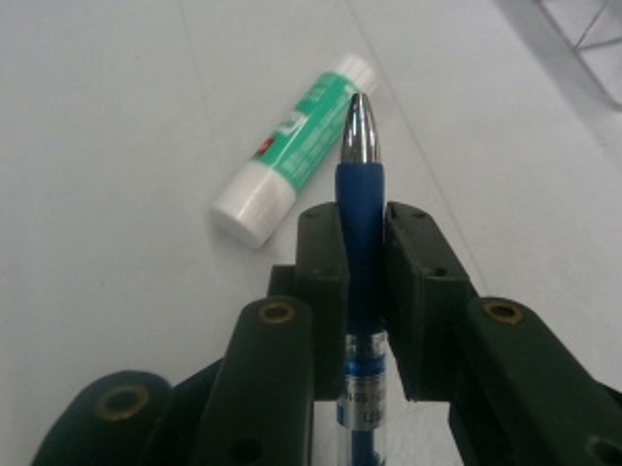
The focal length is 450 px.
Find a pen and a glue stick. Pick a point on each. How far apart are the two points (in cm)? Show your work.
Pen: pixel (360, 169), depth ≈ 9.2 cm
Glue stick: pixel (252, 202), depth ≈ 17.3 cm
Gap in the image plane ≈ 3.5 cm
Depth gap = 17.3 − 9.2 = 8.1 cm
Total distance = √(gap in the image plane² + depth gap²) = √(3.5² + 8.1²) = 8.8 cm
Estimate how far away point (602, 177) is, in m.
0.209
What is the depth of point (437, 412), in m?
0.165
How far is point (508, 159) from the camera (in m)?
0.212
